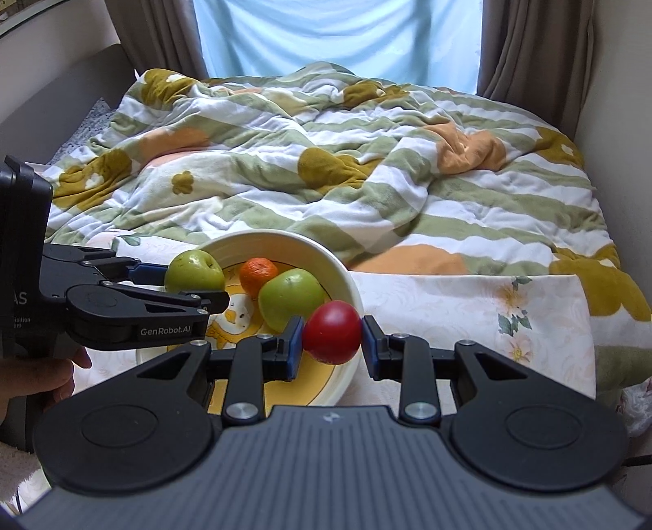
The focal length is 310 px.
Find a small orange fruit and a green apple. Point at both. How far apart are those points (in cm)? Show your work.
Small orange fruit: at (256, 271), depth ≈ 25.1 cm
Green apple: at (295, 291), depth ≈ 21.9 cm
Difference in the image plane ≈ 3.9 cm
Depth difference = 25.1 - 21.9 = 3.2 cm
Total distance = √(difference in the image plane² + depth difference²) = √(3.9² + 3.2²) = 5.0 cm
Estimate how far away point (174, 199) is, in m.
0.65
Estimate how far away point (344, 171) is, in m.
0.60
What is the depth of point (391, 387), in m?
0.21
